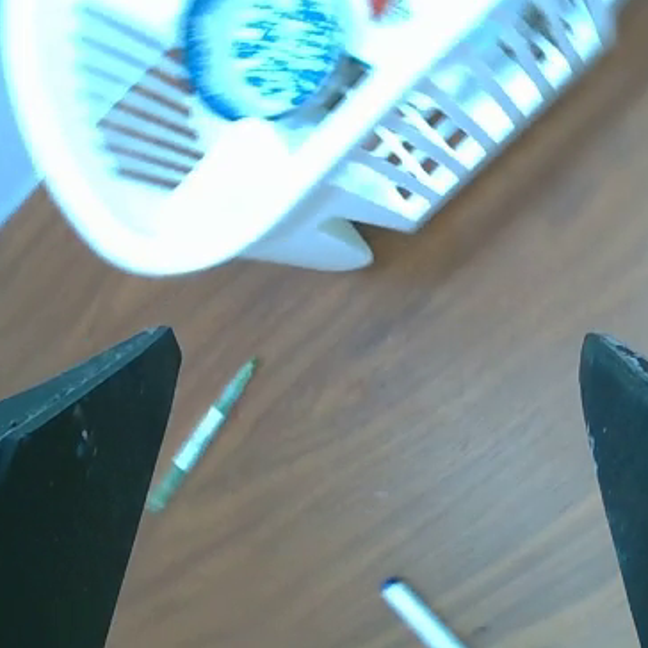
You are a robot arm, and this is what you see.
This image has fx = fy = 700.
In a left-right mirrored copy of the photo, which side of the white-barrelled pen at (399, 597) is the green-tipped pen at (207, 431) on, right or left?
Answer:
right
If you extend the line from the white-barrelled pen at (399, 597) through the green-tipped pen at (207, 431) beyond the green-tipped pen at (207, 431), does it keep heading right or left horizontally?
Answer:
left
